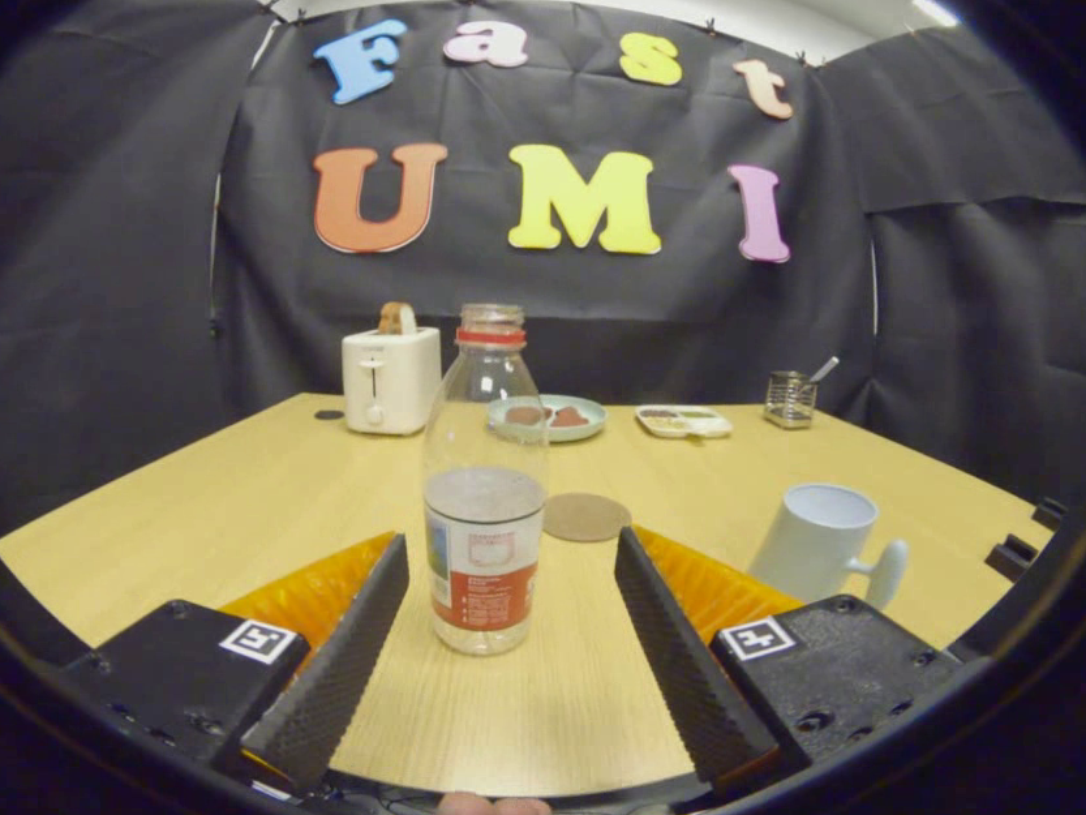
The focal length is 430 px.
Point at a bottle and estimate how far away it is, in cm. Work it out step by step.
Location: (488, 420)
Endpoints: (424, 479), (545, 479)
Span in the image = 545 - 424 = 121 px
Actual span: about 5.7 cm
Distance from the camera = focal length * actual span / span in the image = 430 * 5.7 / 121 = 20.3 cm
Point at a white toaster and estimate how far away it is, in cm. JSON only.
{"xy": [389, 361], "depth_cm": 59.1}
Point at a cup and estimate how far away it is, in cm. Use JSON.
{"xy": [806, 560], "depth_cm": 20.0}
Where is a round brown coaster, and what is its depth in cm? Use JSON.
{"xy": [586, 518], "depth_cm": 40.0}
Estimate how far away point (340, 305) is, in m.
0.858
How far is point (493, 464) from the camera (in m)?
0.186
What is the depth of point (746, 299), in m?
0.902
